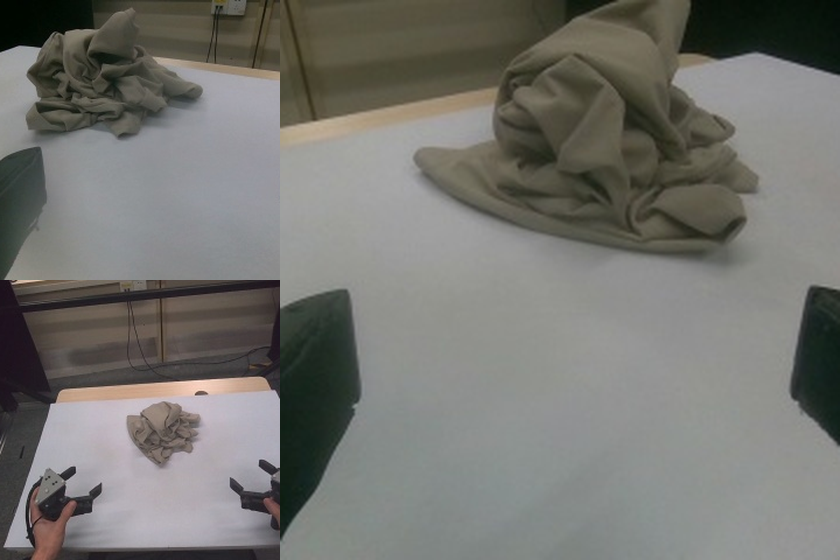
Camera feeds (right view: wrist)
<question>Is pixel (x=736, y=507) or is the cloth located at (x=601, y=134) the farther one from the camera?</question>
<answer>The cloth located at (x=601, y=134)</answer>
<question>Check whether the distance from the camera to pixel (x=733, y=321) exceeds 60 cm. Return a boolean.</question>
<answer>False</answer>
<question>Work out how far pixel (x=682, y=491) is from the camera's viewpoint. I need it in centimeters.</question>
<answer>18.0 cm</answer>
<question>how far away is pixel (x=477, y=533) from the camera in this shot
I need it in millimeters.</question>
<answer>163 mm</answer>
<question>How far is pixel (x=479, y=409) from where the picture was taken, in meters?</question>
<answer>0.202 m</answer>
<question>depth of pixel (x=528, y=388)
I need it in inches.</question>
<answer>8.4 in</answer>
